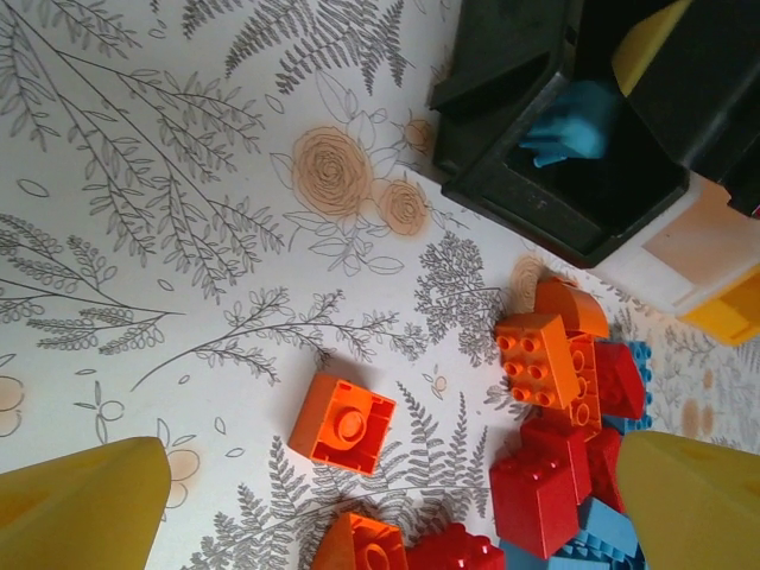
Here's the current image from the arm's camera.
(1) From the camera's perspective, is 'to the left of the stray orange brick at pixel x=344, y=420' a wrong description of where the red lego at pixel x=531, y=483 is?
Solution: yes
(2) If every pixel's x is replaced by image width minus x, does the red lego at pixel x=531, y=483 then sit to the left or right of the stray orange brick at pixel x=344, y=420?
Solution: left
